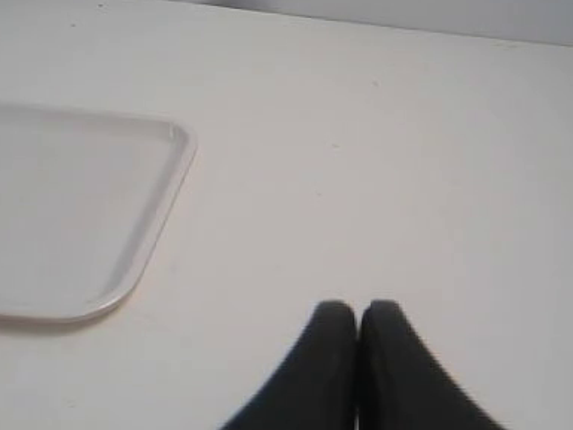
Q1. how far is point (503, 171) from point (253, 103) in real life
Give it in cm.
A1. 19.3 centimetres

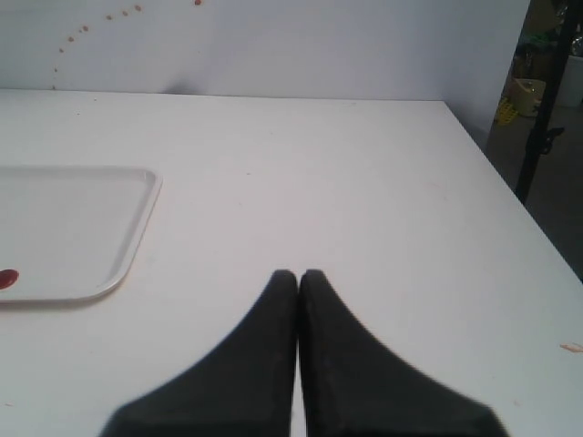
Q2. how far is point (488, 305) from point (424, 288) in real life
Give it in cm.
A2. 4.9 centimetres

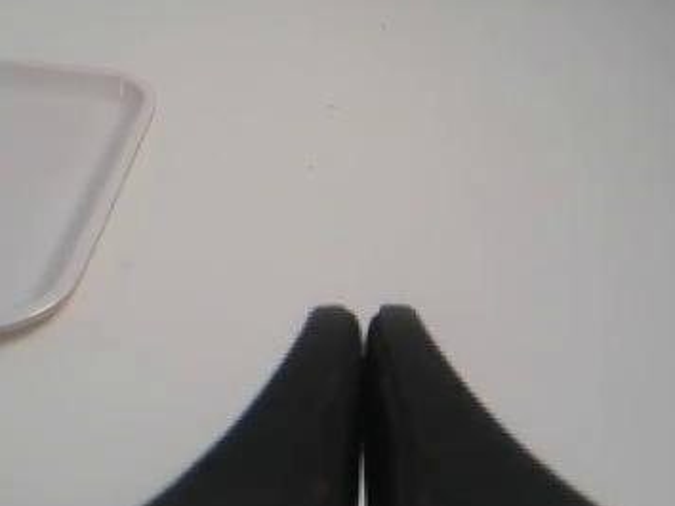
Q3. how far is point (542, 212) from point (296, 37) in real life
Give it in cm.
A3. 20.7 centimetres

